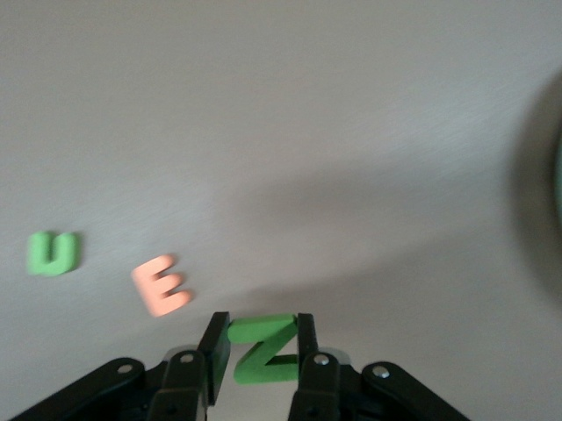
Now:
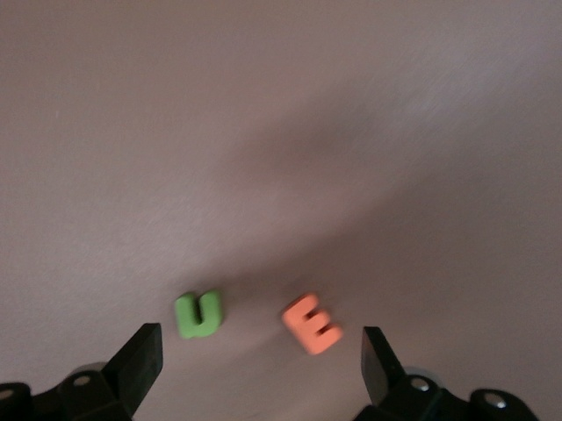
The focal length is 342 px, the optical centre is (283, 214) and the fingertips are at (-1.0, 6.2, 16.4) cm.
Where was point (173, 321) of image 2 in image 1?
[23, 253]
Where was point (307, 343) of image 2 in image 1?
[151, 303]
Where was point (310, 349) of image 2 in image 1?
[153, 310]
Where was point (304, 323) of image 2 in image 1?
[151, 282]
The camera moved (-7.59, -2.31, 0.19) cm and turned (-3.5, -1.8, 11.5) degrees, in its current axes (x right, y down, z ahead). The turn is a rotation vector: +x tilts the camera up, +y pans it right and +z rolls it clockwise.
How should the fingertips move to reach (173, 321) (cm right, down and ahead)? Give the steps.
Match in image 1: (23, 253)
Lens distortion: small
Corrected for the turn = (23, 253) rotated by (3.5, 1.8, -11.5) degrees = (52, 280)
Parallax in x = 52 − 173 = -121 px
Pixels from centre = 52 − 283 = -231 px
Depth = (focal length × move right − pixels from centre × move ahead) / parallax = (342 × (-7.59) − (-231) × 0.19) / (-121) = (-2595.78 − (-43.89)) / (-121) = -2551.89 / (-121) = 21.1 cm
Right of the camera = (x − centre x) × depth / focal length = (173 − 283) × 21.1 / 342 = -6.8 cm
Down from the camera = (y − centre y) × depth / focal length = (321 − 214) × 21.1 / 342 = 6.6 cm
From the fingertips = (right, down, depth) − fingertips = (-6.8, 6.6, 21.1) − (-1.0, 6.2, 16.4) = (-5.8, 0.4, 4.7) cm
If I closed now, would that point be between the fingertips? no
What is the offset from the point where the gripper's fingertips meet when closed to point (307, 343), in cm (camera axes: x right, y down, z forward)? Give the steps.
Match in image 1: (151, 303)
Lens distortion: small
Corrected for the turn = (151, 303) rotated by (3.5, 1.8, -11.5) degrees = (183, 303)
Parallax in x = 183 − 307 = -124 px
Pixels from centre = 183 − 283 = -100 px
Depth = (focal length × move right − pixels from centre × move ahead) / parallax = (342 × (-7.59) − (-100) × 0.19) / (-124) = (-2595.78 − (-19)) / (-124) = -2576.78 / (-124) = 20.8 cm
Right of the camera = (x − centre x) × depth / focal length = (307 − 283) × 20.8 / 342 = 1.5 cm
Down from the camera = (y − centre y) × depth / focal length = (343 − 214) × 20.8 / 342 = 7.8 cm
From the fingertips = (right, down, depth) − fingertips = (1.5, 7.8, 20.8) − (-1.0, 6.2, 16.4) = (2.5, 1.6, 4.4) cm
If I closed now, would that point be between the fingertips? no
